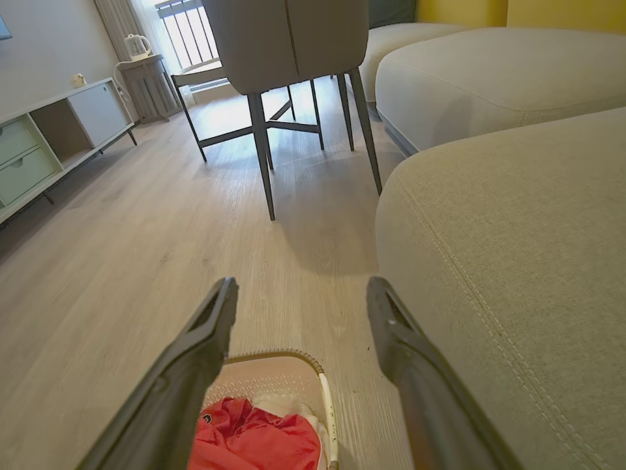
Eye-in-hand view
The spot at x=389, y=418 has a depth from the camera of 53 cm.
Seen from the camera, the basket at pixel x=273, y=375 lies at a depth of 50 cm.
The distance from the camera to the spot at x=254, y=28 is 82 cm.
